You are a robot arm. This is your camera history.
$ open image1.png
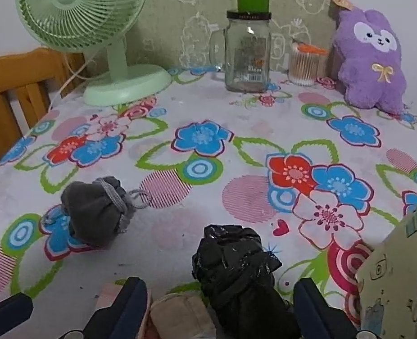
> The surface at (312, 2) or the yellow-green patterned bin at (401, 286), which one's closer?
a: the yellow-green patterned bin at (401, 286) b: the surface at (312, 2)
a: the yellow-green patterned bin at (401, 286)
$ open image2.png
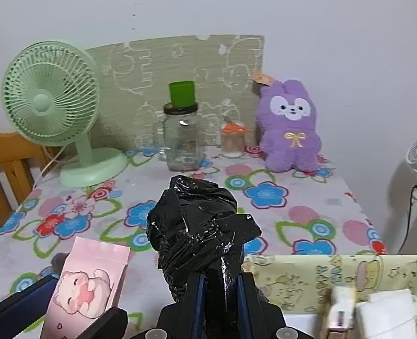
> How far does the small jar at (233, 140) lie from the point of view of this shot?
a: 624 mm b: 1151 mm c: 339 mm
a: 624 mm
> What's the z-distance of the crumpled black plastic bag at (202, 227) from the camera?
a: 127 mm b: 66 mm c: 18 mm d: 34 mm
a: 127 mm
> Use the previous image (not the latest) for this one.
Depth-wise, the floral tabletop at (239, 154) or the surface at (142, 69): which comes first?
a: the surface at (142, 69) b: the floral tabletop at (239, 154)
b: the floral tabletop at (239, 154)
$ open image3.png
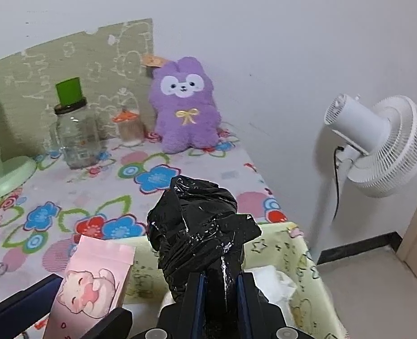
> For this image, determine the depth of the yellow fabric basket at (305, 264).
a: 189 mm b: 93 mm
a: 189 mm
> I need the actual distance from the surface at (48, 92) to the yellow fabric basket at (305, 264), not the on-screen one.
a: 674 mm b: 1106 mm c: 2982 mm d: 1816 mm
a: 674 mm
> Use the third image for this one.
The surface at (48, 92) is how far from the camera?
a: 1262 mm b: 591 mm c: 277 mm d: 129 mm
b: 591 mm
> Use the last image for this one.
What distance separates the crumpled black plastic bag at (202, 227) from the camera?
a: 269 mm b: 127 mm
b: 127 mm
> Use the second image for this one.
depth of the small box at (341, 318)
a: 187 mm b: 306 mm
a: 187 mm
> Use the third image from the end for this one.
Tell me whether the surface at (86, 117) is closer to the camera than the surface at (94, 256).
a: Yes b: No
b: No
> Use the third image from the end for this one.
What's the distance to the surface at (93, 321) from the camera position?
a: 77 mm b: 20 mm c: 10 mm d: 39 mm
a: 77 mm
